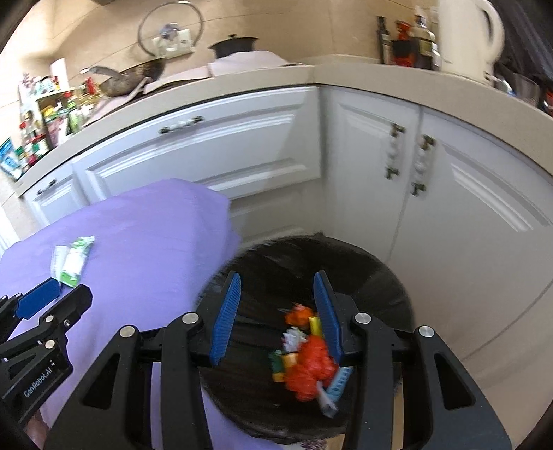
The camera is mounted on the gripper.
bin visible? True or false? True.
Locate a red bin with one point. No red bin visible.
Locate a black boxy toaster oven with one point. Not found.
